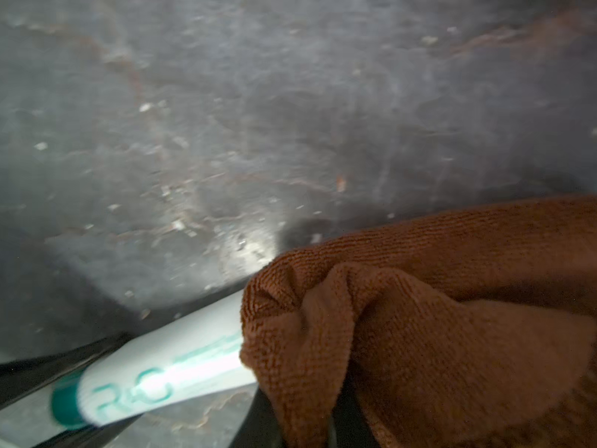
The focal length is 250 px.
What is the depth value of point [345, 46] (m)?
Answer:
0.089
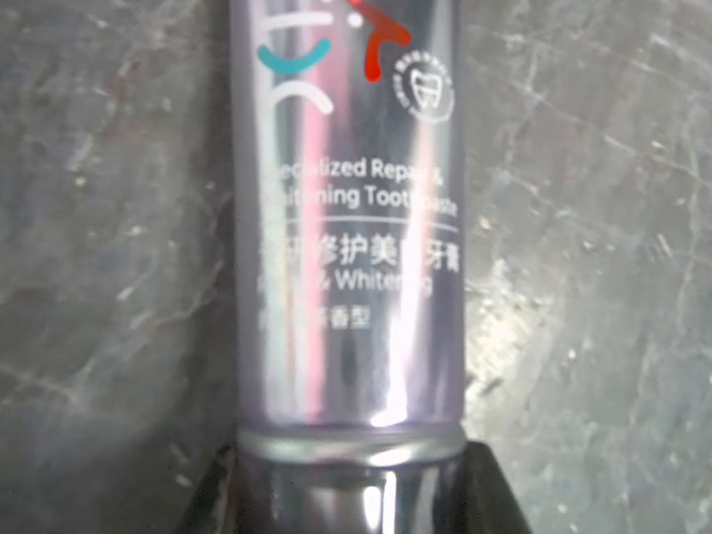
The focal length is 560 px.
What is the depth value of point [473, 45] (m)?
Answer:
0.115
